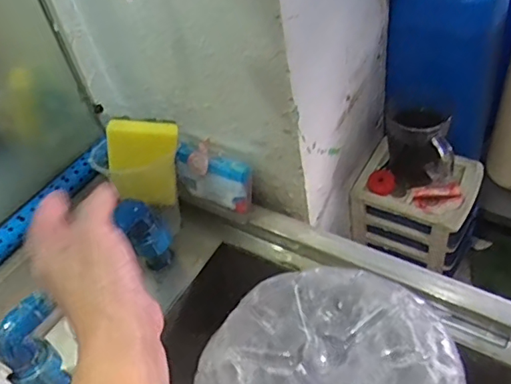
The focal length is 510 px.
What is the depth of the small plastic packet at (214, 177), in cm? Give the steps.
Endpoints: (176, 165), (251, 191)
Physical size ≈ 9.3 cm
Size in the image = √((251 − 176)² + (191 − 165)²) = 79 px
Distance = focal length × physical size / size in the image = 510 × 9.3 / 79 = 60.0 cm
